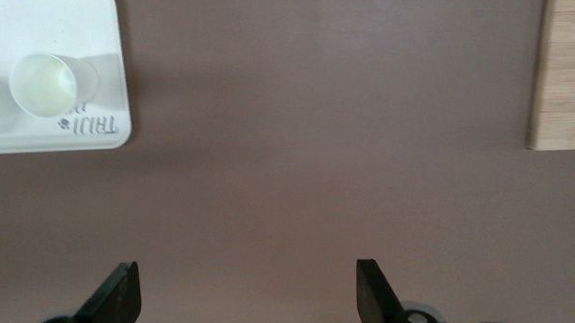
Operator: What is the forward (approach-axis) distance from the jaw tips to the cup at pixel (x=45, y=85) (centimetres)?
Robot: 31 centimetres.
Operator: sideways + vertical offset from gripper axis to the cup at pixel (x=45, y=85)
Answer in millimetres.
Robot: 272 millimetres left, then 85 millimetres up.
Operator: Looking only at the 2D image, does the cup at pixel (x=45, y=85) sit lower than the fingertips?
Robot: No.
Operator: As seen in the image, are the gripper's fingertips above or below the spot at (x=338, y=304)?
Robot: Above.
